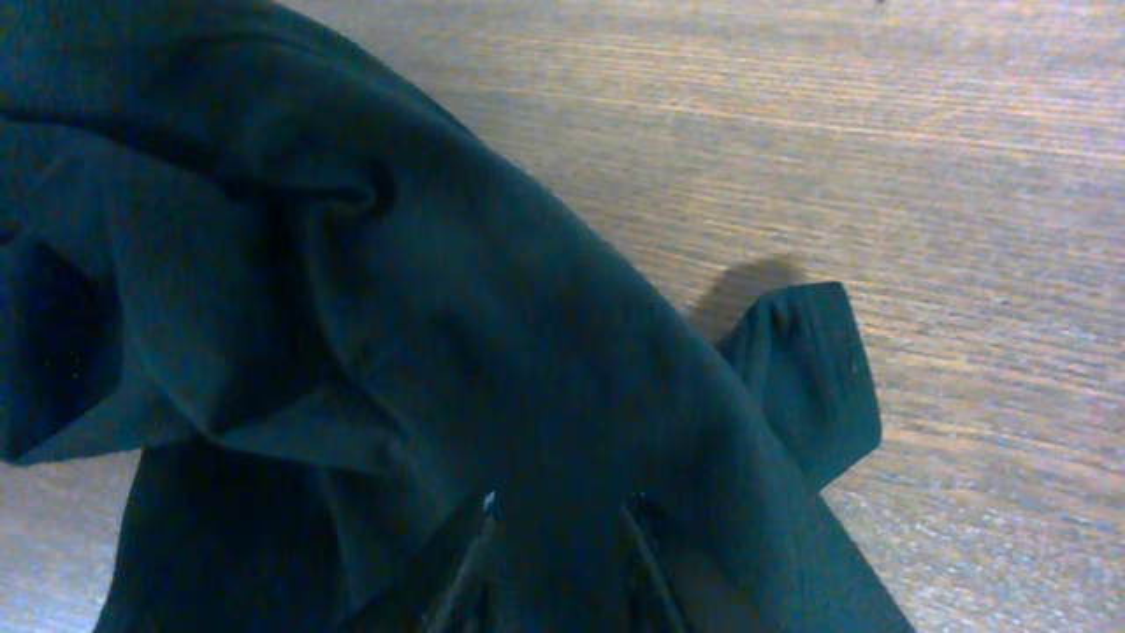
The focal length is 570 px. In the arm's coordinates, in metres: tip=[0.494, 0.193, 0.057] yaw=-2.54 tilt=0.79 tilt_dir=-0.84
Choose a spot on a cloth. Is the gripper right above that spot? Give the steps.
Cloth: at (319, 310)
Spot straight below the gripper: (581, 525)
Gap right in the image ≈ -0.073 m
Gap up in the image ≈ 0.056 m
Image right, in the arm's axes = (cos(yaw), sin(yaw)) = (cos(-2.54), sin(-2.54)) = (-0.824, -0.566)
Image up, in the arm's axes = (-sin(yaw), cos(yaw)) = (0.566, -0.824)
Move = gap right · image right + gap up · image up = -0.073 · (-0.824, -0.566) + 0.056 · (0.566, -0.824) = (0.092, -0.005) m
Target = tip + move = (0.494, 0.193) + (0.092, -0.005) = (0.586, 0.188) m
Distance to move = √(0.092² + (-0.005)²) = 0.092 m
Lined up (within 0.02 m)? 0.092 ≥ 0.02, so no
